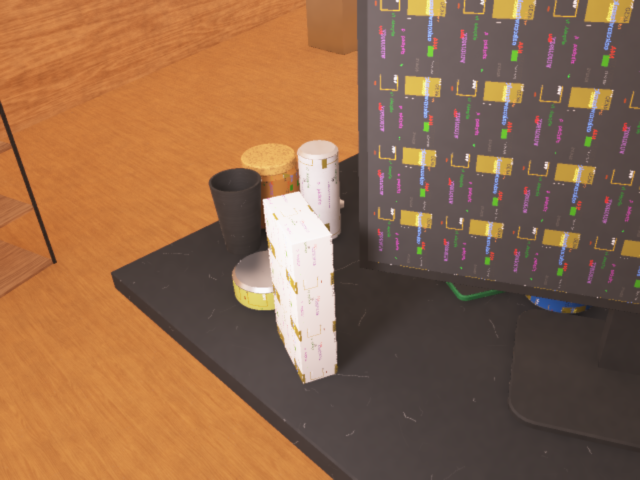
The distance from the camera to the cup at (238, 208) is 78.1 centimetres.
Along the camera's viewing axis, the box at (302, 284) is 56.2 centimetres out.
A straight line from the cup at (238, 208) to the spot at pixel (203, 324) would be 15.7 centimetres long.
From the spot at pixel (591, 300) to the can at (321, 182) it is 36.0 centimetres.
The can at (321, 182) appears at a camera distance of 79.1 centimetres.
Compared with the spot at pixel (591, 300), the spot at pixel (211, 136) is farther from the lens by 244.3 centimetres.
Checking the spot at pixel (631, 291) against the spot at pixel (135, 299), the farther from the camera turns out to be the spot at pixel (135, 299).
